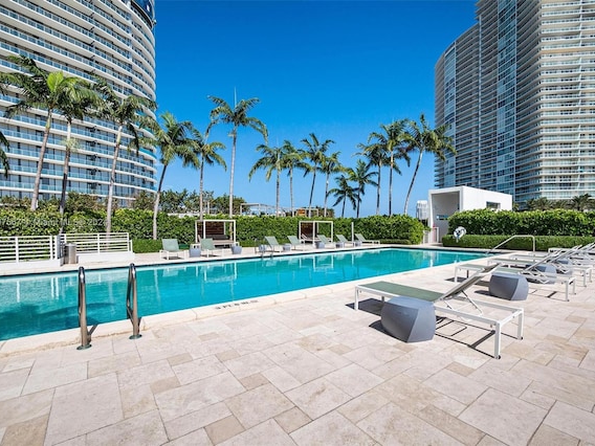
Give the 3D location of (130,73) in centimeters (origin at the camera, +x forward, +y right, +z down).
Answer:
(5639, -3098, -2781)

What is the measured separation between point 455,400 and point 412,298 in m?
1.81

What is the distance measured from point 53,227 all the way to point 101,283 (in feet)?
20.0

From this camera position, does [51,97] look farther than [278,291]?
Yes

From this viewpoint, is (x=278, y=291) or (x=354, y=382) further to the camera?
(x=278, y=291)

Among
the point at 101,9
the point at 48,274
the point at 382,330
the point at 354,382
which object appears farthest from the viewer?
the point at 101,9

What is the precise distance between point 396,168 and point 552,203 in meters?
64.4

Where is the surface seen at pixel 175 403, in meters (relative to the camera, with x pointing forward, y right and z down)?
(2.58, -1.04, 1.55)

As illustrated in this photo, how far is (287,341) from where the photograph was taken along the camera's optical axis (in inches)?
153

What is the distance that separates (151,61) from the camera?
6472cm

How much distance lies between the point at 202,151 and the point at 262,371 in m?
20.9

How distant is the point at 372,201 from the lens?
3293 cm

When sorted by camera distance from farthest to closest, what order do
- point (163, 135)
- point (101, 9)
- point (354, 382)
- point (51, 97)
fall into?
point (101, 9)
point (163, 135)
point (51, 97)
point (354, 382)

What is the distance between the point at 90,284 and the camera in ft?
31.6

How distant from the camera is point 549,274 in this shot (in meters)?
6.26

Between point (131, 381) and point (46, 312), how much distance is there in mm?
5484

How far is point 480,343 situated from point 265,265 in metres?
10.8

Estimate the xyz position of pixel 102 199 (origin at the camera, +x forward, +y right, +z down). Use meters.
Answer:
(51.63, -33.06, -4.00)

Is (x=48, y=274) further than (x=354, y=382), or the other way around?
(x=48, y=274)

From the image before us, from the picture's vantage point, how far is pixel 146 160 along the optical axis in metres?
62.0

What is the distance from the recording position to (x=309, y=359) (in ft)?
11.0

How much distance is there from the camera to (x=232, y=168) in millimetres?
24585

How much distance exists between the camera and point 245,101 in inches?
910
